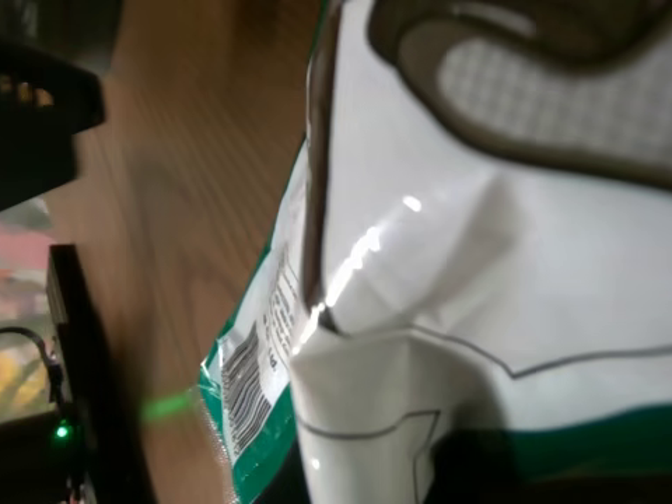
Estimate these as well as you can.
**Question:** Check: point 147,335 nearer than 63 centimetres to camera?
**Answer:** yes

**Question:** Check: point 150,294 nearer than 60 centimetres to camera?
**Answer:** yes

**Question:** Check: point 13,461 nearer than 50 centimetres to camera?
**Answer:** yes

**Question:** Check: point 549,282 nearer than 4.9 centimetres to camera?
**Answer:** no

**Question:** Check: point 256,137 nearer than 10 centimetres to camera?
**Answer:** no

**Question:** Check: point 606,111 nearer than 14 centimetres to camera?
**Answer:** yes

